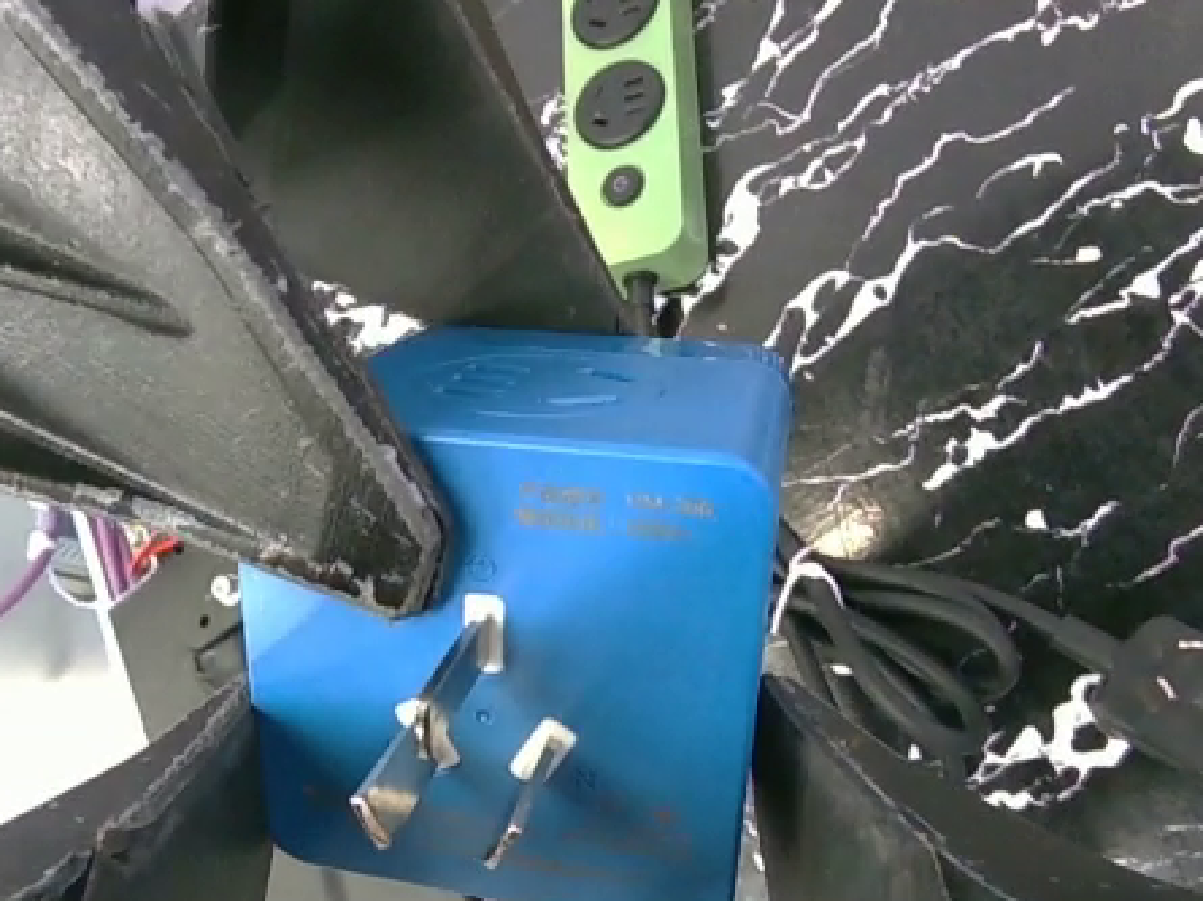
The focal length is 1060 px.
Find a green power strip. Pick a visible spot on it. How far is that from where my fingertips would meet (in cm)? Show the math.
Where the fingertips would meet: at (517, 702), depth ≈ 14.9 cm
Green power strip: at (636, 160), depth ≈ 39.6 cm
Forward = object depth − fingertip depth = 39.6 − 14.9 = 24.7 cm
Right of the fingertips ≈ 4.2 cm
Down from the fingertips ≈ -17.0 cm
Total distance = √(forward² + right² + down²) = √(24.7² + 4.2² + (-17.0)²) = 30.3 cm
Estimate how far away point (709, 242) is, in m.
0.407
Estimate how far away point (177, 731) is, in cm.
12.0
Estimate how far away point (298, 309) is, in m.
0.098
